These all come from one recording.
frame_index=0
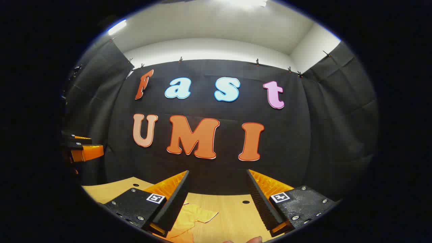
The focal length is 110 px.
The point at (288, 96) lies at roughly 30.0 inches from the camera.
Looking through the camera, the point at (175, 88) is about 30.6 inches away.
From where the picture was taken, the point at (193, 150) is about 26.6 inches away.
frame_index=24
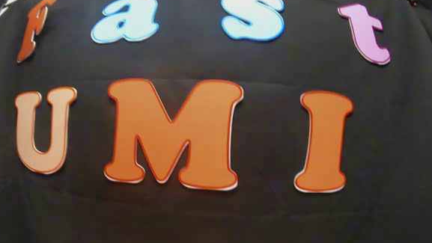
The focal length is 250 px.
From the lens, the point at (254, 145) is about 22.9 inches away.
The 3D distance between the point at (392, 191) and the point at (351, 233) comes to 8.0 inches.
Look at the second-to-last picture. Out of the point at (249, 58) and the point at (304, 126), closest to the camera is the point at (304, 126).
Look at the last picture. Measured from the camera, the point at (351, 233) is 22.1 inches away.
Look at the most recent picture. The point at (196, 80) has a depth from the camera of 24.0 inches.
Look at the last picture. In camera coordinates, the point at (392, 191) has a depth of 22.5 inches.
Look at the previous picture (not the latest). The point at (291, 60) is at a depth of 39.0 inches.
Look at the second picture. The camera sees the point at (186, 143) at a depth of 22.8 inches.
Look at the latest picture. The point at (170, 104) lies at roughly 23.4 inches from the camera.
